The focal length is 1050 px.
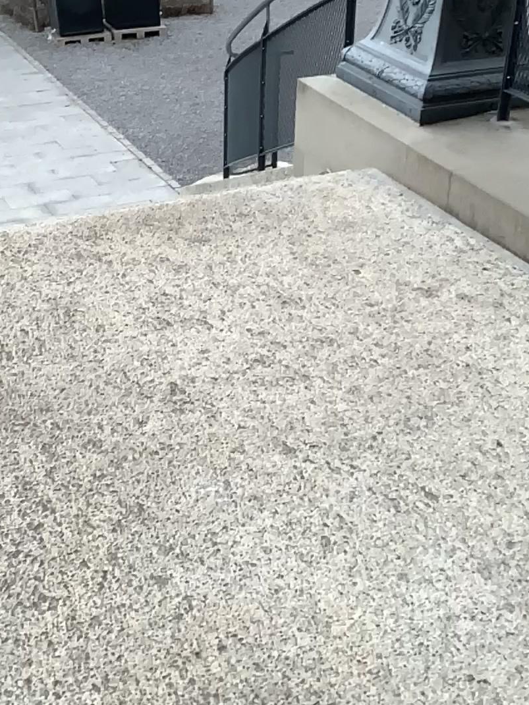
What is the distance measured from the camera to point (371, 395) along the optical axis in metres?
2.59

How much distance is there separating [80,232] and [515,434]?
1634mm

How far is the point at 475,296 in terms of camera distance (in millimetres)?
3040

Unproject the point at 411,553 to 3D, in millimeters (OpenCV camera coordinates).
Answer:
(290, 396, 2093)

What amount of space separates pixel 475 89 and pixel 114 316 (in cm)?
181

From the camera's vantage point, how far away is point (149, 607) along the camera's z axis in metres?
1.95

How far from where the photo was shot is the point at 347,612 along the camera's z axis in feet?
6.39

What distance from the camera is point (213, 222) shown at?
347 cm

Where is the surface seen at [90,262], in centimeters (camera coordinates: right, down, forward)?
(-54, -28, 322)

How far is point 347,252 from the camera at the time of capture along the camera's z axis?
330 centimetres

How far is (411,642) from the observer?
1.89 meters

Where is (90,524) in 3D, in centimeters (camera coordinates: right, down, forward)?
(-36, 35, 215)

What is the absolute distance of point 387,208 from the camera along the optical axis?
3.59 m

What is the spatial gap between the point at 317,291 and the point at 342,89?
141cm

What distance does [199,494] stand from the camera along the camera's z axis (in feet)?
7.36
